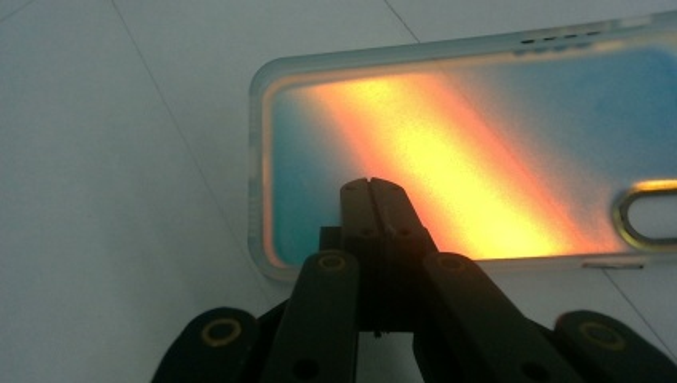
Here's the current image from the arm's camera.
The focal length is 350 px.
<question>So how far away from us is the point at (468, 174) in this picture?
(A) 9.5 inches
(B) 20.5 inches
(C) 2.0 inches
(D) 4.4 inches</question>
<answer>D</answer>
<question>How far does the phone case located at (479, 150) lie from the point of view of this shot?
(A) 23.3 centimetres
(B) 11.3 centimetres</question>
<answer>B</answer>
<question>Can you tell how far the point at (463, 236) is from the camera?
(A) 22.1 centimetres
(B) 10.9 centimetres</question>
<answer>B</answer>
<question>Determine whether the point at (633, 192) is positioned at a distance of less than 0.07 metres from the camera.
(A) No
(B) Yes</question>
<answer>A</answer>
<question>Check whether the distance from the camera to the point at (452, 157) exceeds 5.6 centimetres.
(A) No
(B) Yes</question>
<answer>B</answer>
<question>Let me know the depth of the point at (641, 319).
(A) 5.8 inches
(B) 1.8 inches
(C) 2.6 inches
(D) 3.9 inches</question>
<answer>D</answer>
